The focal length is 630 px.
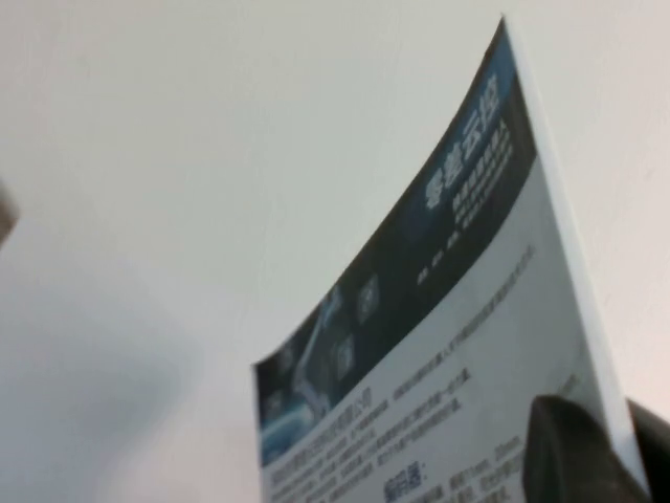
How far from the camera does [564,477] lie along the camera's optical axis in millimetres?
83

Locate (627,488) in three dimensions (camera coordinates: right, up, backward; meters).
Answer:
(0.037, -0.029, -0.079)

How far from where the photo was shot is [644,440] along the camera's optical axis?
0.094 m

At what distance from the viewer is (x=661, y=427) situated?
3.81 inches

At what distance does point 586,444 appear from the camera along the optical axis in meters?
0.090

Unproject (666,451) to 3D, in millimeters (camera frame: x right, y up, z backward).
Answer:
(48, -27, -89)

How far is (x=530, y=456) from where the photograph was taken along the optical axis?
0.377ft

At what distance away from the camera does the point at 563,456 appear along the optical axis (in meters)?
0.088

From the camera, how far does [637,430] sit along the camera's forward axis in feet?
0.316

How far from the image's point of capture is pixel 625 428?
0.097 metres

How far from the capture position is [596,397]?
0.106 meters
